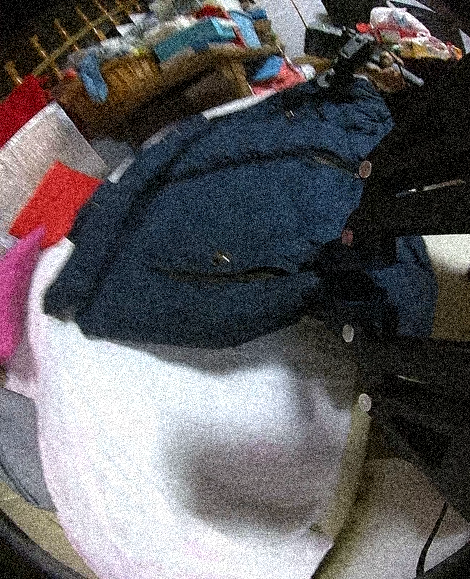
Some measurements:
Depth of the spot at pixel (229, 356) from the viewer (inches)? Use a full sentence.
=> The distance between the lens and the spot at pixel (229, 356) is 6.2 inches.
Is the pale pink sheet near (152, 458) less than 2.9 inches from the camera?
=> no
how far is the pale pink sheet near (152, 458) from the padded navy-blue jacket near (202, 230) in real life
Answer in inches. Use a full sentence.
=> The pale pink sheet near (152, 458) lies at a distance from the padded navy-blue jacket near (202, 230) of about 8.1 inches.
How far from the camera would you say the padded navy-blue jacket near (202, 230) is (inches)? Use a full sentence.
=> From where the picture was taken, the padded navy-blue jacket near (202, 230) is about 7.9 inches away.
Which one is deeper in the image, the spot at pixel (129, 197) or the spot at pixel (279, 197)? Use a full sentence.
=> From the camera's viewpoint, the farther of the spot at pixel (279, 197) and the spot at pixel (129, 197) is the spot at pixel (129, 197).
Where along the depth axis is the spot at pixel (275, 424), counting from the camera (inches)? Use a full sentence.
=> In camera coordinates, the spot at pixel (275, 424) has a depth of 5.0 inches.
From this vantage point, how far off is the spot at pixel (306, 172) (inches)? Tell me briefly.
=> The spot at pixel (306, 172) sits 7.8 inches from the camera.
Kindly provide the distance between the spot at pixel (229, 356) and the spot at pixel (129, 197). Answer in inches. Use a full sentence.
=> Measured in 3D, the distance from the spot at pixel (229, 356) to the spot at pixel (129, 197) is 10.9 inches.
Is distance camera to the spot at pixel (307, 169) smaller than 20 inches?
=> yes
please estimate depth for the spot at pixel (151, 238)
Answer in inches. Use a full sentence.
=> The range from the camera to the spot at pixel (151, 238) is 9.1 inches.
